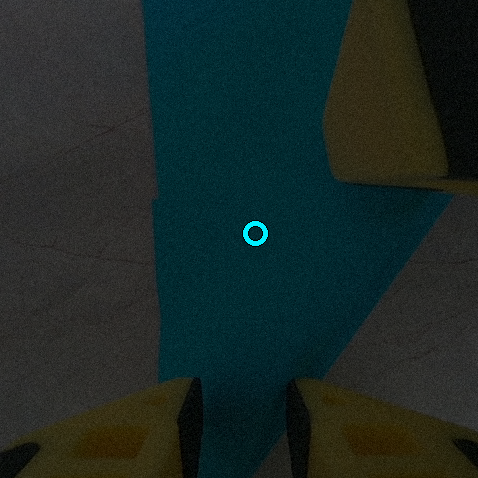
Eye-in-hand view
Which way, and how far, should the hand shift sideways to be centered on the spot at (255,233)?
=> 0.4 cm to the right.
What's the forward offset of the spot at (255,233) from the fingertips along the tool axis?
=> 3.8 cm.
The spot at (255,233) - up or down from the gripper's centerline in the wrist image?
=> Up.
